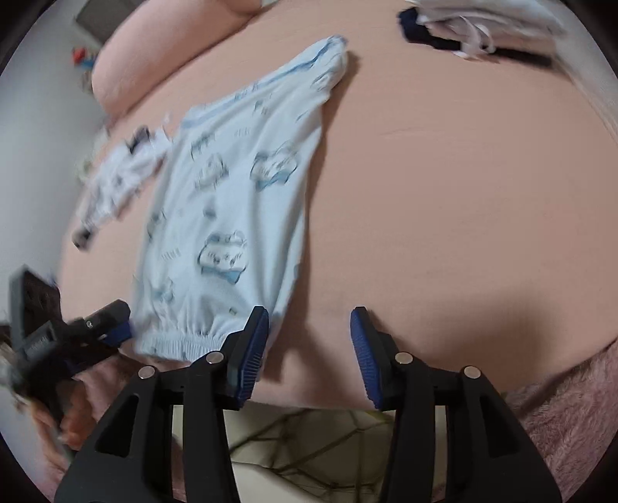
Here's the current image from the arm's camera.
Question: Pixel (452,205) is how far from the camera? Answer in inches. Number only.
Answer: 4.4

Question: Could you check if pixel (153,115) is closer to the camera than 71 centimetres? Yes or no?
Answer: yes

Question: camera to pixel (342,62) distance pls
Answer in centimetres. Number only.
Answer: 16.4

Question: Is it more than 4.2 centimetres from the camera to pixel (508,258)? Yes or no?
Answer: yes

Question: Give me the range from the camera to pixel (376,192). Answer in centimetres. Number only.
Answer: 13.3

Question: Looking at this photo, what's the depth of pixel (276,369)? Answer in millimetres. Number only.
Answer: 127

